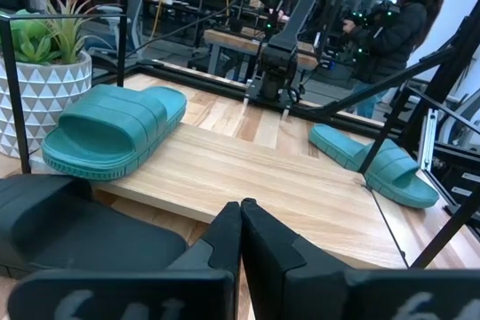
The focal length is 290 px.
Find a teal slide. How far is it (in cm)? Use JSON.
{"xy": [116, 124], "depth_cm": 29.7}
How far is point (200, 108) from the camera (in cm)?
66.5
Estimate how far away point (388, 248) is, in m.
0.300
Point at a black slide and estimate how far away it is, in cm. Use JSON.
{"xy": [20, 225], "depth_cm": 21.3}
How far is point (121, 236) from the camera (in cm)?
26.3
